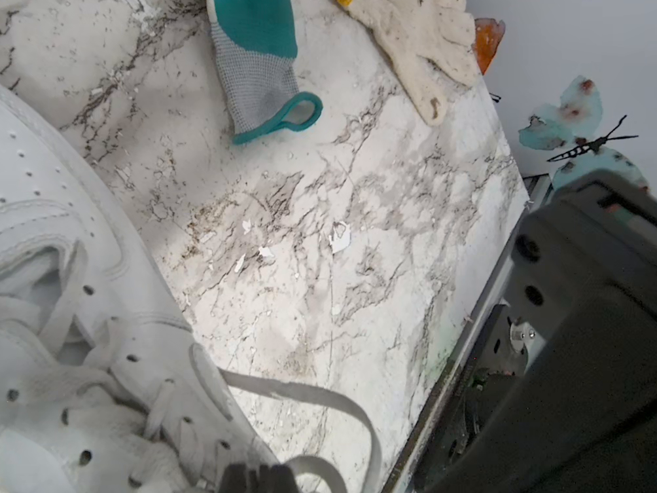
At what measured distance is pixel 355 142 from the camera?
1.130ft

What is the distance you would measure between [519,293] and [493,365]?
337 millimetres

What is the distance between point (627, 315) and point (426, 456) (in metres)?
0.301

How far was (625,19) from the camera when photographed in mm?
482

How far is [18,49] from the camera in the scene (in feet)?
0.581

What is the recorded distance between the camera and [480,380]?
41.6 centimetres

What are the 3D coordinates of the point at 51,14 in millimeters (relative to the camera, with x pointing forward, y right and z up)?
(188, -132, 104)

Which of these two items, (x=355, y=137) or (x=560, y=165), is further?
(x=560, y=165)

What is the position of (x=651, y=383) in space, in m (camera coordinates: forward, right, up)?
(0.095, 0.059, -0.024)

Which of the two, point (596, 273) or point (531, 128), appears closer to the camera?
point (596, 273)

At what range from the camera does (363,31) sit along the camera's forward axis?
1.196 ft

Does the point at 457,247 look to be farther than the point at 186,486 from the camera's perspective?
Yes

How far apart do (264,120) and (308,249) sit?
0.281 ft

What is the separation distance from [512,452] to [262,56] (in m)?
0.240

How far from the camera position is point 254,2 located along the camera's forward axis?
0.827 feet

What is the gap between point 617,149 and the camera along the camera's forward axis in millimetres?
554

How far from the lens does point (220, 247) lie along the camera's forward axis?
0.818 feet
